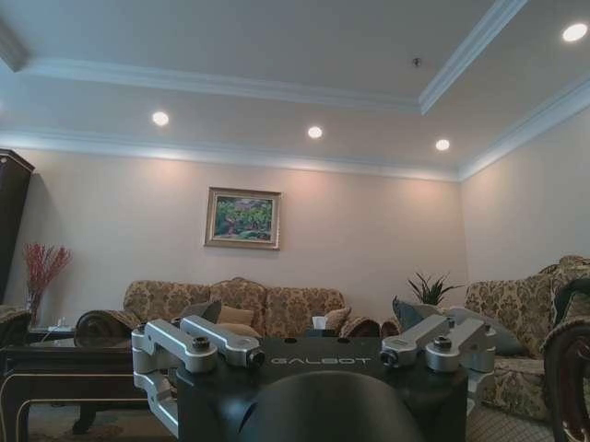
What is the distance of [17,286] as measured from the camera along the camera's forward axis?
3.332m

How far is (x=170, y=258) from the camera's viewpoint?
142.76 inches

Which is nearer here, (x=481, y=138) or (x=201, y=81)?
(x=201, y=81)

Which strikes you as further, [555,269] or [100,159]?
[100,159]

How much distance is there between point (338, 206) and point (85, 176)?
106.59 inches

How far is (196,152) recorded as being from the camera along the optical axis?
3.961 meters

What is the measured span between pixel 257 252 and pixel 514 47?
9.096 feet

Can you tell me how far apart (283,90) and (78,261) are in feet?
8.346

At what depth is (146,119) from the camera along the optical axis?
3.531 meters

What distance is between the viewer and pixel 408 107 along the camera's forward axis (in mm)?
3323

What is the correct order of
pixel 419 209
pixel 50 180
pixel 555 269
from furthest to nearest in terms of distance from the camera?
pixel 419 209 > pixel 50 180 > pixel 555 269

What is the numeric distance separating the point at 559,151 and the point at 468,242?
1400 millimetres

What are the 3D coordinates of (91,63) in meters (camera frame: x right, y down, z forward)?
(-1.630, -1.309, 2.927)

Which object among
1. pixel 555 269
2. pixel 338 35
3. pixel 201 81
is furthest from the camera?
pixel 201 81

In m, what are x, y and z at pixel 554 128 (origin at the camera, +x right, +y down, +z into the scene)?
(2.292, -0.820, 3.106)

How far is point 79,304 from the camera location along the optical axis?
3.375 meters

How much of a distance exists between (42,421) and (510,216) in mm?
4101

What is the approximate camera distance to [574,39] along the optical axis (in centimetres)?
242.9

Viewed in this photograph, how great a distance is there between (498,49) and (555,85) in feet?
2.586

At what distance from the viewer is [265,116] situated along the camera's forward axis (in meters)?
3.443

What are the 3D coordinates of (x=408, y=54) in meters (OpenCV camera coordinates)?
(0.911, -1.299, 2.768)

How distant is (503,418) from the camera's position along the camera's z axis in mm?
1544

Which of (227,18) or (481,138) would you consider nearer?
(227,18)
